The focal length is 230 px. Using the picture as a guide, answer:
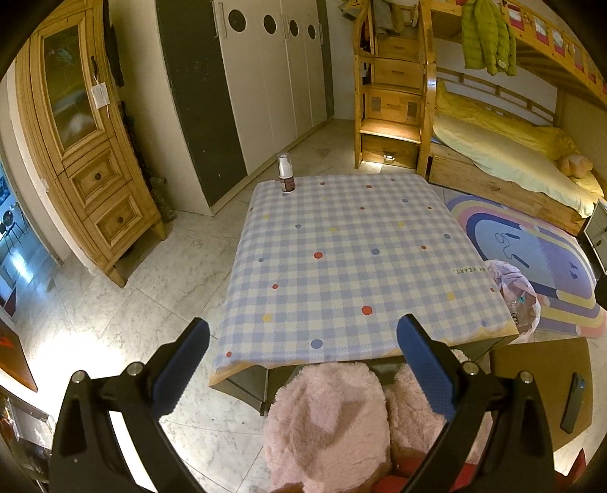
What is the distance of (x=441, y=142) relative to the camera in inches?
43.53

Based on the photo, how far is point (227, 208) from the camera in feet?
4.260

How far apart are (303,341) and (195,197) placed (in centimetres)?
117.0

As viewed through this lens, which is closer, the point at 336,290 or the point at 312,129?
the point at 336,290

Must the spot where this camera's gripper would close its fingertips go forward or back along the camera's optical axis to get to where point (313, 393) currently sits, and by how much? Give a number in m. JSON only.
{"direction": "forward", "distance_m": 0.117}

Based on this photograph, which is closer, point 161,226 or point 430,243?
point 430,243

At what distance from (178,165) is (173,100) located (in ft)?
1.222

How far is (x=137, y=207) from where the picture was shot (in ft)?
3.020

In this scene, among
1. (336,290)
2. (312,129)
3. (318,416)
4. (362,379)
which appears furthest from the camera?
(312,129)

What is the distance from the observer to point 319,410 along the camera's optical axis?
0.232m

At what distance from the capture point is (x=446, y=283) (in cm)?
32.2

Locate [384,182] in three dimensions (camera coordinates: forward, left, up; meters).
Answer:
(0.545, -0.207, 0.188)

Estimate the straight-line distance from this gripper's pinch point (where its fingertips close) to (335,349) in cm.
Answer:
17.2

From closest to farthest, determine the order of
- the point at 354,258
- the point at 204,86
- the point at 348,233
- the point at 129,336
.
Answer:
the point at 354,258
the point at 348,233
the point at 129,336
the point at 204,86

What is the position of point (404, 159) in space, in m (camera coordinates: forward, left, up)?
(1.414, -0.709, 0.674)

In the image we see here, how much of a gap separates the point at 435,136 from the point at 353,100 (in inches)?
64.33

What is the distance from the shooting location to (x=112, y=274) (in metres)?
0.863

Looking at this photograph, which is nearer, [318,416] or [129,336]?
[318,416]

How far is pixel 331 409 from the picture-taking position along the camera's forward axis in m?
0.230

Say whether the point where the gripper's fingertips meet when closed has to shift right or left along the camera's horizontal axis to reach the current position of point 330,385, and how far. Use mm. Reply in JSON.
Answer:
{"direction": "right", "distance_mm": 34}

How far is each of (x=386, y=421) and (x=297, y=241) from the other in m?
0.323

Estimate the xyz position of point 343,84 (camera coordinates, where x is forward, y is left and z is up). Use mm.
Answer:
(2167, -481, 2018)

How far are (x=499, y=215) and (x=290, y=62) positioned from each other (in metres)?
1.868

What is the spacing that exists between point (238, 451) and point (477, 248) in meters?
1.260

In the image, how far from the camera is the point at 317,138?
2.005m

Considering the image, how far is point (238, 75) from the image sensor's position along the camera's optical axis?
1.014m

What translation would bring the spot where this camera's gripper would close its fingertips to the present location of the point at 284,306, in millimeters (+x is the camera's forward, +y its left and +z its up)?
(198, 26, -36)
